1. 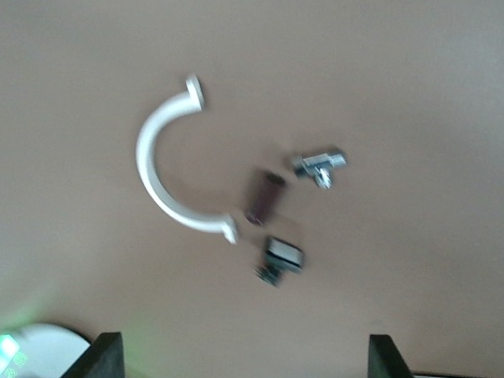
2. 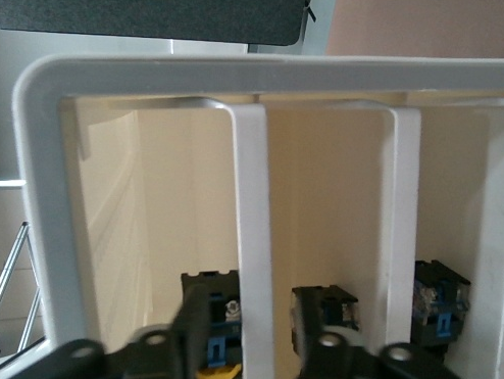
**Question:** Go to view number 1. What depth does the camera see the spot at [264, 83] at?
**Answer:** Its depth is about 45.7 centimetres.

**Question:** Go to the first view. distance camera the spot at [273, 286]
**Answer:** It's roughly 56.6 centimetres from the lens.

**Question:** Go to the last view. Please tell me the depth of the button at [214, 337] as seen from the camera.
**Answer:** Around 18.5 centimetres.

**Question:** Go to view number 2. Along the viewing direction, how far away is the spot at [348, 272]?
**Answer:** It's 22.7 centimetres away.

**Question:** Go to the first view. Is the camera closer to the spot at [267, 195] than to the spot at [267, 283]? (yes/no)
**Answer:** yes

